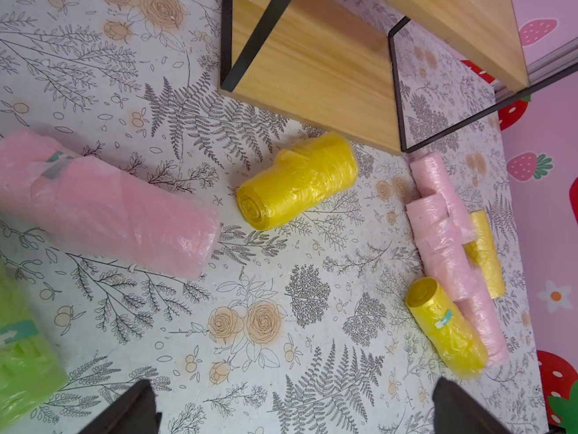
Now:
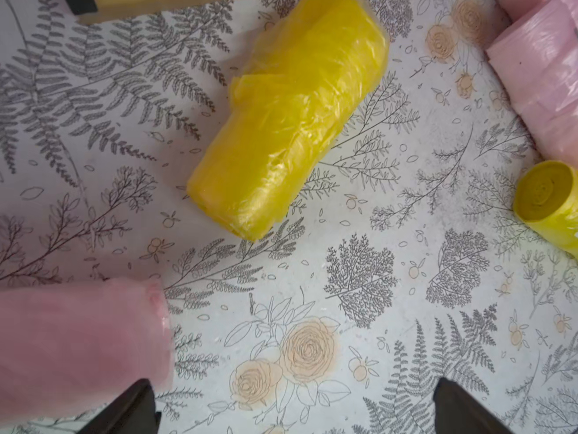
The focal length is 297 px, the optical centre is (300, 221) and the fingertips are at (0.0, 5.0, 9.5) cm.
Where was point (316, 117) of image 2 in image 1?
[317, 184]
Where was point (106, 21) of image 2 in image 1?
[228, 97]
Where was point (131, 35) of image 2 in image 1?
[236, 108]
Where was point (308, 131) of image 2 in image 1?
[312, 188]
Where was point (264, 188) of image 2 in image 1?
[285, 201]
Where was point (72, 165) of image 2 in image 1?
[182, 148]
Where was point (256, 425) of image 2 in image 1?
[214, 355]
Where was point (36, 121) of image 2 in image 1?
[175, 119]
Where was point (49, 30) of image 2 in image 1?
[201, 87]
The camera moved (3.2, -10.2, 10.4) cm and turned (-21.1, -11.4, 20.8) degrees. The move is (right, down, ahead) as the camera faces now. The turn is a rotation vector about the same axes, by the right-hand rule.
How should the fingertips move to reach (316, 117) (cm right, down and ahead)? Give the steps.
Match in image 1: (317, 184)
Lens distortion: small
Corrected for the turn = (317, 184) rotated by (21.1, 11.4, -20.8) degrees = (344, 45)
Disparity in y = 45 - 117 = -72 px
Pixels from centre = 45 - 221 = -176 px
Depth = (focal length × move down - pixels from centre × move ahead) / disparity = (297 × (-10.2) - (-176) × 10.4) / (-72) = (-3029.4 - (-1830.4)) / (-72) = -1199 / (-72) = 16.7 cm
Right of the camera ≈ 0.9 cm
Down from the camera ≈ -5.5 cm
From the fingertips = (right, down, depth) - fingertips = (0.9, -5.5, 16.7) - (0.0, 5.0, 9.5) = (0.9, -10.5, 7.2) cm
Between the fingers? no
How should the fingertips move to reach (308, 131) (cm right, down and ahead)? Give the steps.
Match in image 1: (312, 188)
Lens distortion: small
Corrected for the turn = (312, 188) rotated by (21.1, 11.4, -20.8) degrees = (340, 52)
Disparity in y = 52 - 131 = -79 px
Pixels from centre = 52 - 221 = -169 px
Depth = (focal length × move down - pixels from centre × move ahead) / disparity = (297 × (-10.2) - (-169) × 10.4) / (-79) = (-3029.4 - (-1757.6)) / (-79) = -1271.8 / (-79) = 16.1 cm
Right of the camera ≈ 0.5 cm
Down from the camera ≈ -4.6 cm
From the fingertips = (right, down, depth) - fingertips = (0.5, -4.6, 16.1) - (0.0, 5.0, 9.5) = (0.5, -9.6, 6.6) cm
Between the fingers? no
